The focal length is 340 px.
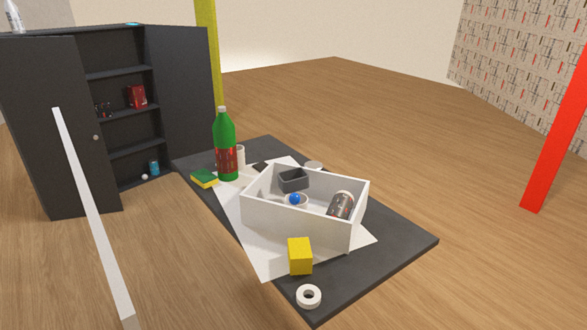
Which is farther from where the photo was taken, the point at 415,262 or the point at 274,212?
the point at 415,262

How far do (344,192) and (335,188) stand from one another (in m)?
0.117

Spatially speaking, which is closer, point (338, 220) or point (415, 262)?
point (338, 220)

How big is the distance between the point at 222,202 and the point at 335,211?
451 millimetres

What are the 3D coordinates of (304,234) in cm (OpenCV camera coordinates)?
(3.5, 22.1, 107.5)

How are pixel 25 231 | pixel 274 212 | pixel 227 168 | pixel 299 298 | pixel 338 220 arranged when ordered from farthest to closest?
pixel 25 231, pixel 227 168, pixel 274 212, pixel 338 220, pixel 299 298

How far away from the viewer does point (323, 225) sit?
3.372 ft

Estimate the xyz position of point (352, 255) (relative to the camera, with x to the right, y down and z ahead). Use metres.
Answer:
(0.181, 0.280, 1.040)

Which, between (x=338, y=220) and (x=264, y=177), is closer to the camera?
(x=338, y=220)

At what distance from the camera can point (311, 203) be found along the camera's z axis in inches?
50.08

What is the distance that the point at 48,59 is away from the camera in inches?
69.70

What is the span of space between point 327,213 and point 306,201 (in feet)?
0.317

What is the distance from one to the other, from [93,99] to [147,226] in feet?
3.105

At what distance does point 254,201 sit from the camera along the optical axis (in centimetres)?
109.5

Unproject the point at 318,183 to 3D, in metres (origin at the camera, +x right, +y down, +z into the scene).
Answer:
(0.093, 0.068, 1.273)

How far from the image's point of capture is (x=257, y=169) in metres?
1.483

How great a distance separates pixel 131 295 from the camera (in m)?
1.696

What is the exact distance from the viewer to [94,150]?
2.057m

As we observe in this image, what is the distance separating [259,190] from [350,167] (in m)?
1.768

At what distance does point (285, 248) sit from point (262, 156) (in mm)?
637

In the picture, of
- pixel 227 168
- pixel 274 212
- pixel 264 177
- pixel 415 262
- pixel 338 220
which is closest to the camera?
pixel 338 220

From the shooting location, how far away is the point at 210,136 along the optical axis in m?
2.524

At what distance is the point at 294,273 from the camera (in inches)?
37.89
